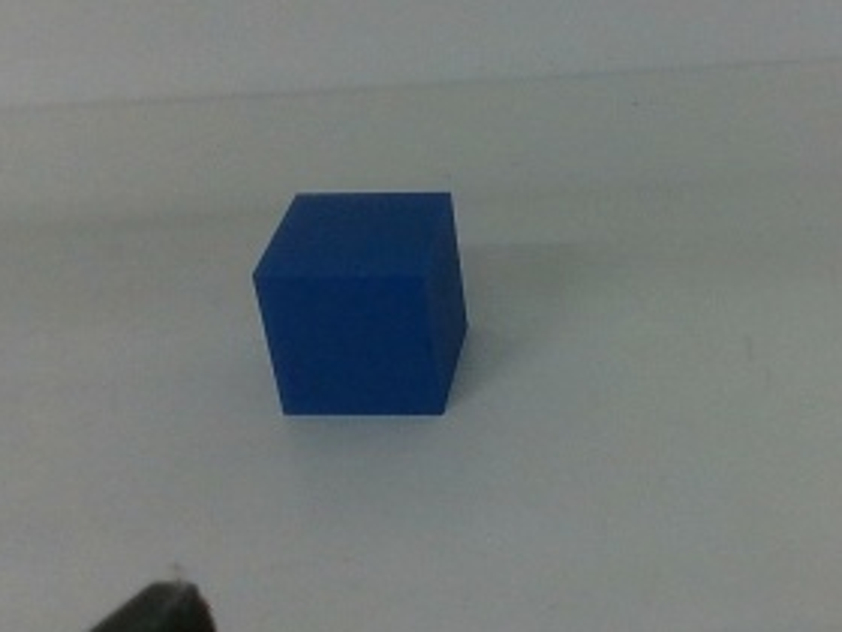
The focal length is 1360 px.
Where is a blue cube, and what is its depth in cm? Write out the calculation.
Pixel: (362, 308)
Edges: (359, 194), (359, 413)
Size in pixels = 413 − 194 = 219 px
True size ≈ 6.8 cm
Depth = focal length × true size ÷ size in pixels = 1360 × 6.8 ÷ 219 = 42.2 cm
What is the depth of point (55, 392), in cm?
43.4
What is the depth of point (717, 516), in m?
0.367
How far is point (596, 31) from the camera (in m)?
0.616
